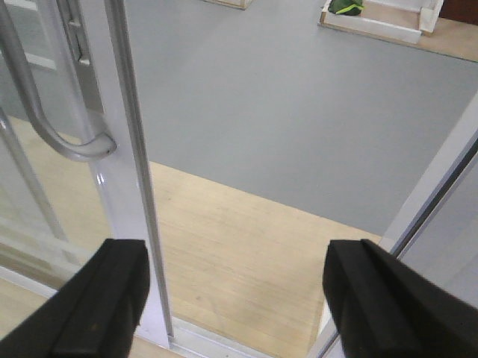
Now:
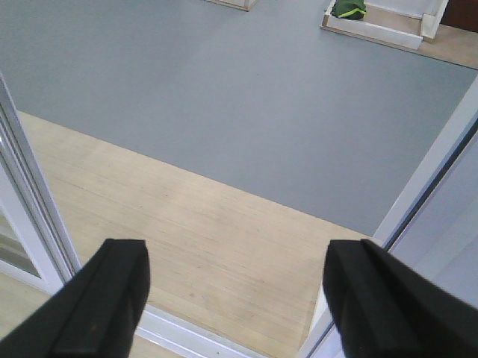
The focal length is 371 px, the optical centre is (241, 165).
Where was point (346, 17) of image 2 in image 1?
[344, 13]
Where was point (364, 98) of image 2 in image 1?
[364, 94]
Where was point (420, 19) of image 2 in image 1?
[418, 12]
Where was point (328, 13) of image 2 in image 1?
[325, 10]
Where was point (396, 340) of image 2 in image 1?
on the gripper
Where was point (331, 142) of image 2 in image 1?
[332, 139]
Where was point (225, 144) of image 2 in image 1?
[227, 145]
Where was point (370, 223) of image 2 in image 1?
[377, 222]
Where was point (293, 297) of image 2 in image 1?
[300, 297]
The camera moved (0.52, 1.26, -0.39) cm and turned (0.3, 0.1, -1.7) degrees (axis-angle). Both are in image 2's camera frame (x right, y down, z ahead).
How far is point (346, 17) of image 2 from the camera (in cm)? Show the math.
Same point in image 1: (344, 13)
Lens distortion: small
Corrected for the turn = (344, 13) rotated by (-0.3, -0.1, 1.7) degrees = (348, 18)
Disparity in x = 348 − 346 = 2 px, too small to triangulate
Depth by eye ≈ 237.1 cm
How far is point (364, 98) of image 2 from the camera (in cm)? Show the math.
Same point in image 1: (364, 94)
Lens distortion: small
Corrected for the turn = (364, 94) rotated by (-0.3, -0.1, 1.7) degrees = (365, 100)
Disparity in y = 100 − 98 = 2 px, too small to triangulate
Depth by eye ≈ 194.7 cm
